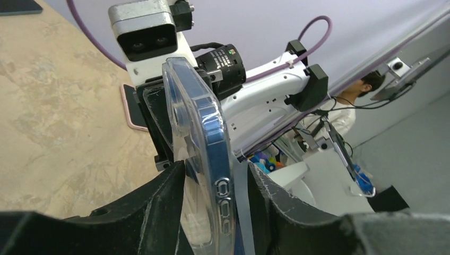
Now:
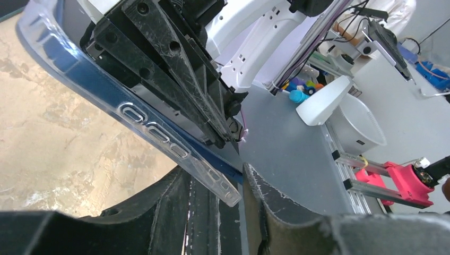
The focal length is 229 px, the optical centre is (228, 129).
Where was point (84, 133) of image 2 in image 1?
[53, 154]
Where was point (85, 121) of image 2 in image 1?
[58, 141]
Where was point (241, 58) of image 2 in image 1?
[232, 127]
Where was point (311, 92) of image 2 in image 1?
[271, 168]
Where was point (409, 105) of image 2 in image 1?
[340, 199]
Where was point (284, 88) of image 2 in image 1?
[249, 158]
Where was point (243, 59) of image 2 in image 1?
[235, 128]
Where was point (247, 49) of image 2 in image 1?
[240, 120]
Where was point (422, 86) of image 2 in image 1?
[352, 185]
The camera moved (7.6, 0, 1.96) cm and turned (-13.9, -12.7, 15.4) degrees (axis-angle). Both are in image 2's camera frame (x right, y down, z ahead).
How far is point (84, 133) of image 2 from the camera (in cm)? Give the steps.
Same point in image 1: (53, 154)
Lens distortion: small
Corrected for the turn = (53, 154) rotated by (13.9, 12.7, -15.4) degrees = (128, 132)
Shift in x = 128 - 84 = 44 px
Pixels from centre = 128 - 228 = -100 px
Depth = (focal length * move right - pixels from centre * move ahead) / shift = (229 * 7.6 - (-100) * 1.96) / 44 = (1740.4 - (-196)) / 44 = 1936.4 / 44 = 44.0 cm
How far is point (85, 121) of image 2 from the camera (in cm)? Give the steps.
Same point in image 1: (58, 141)
Lens distortion: small
Corrected for the turn = (58, 141) rotated by (13.9, 12.7, -15.4) degrees = (128, 121)
Shift in x = 128 - 85 = 43 px
Pixels from centre = 128 - 228 = -100 px
Depth = (focal length * move right - pixels from centre * move ahead) / shift = (229 * 7.6 - (-100) * 1.96) / 43 = (1740.4 - (-196)) / 43 = 1936.4 / 43 = 45.0 cm
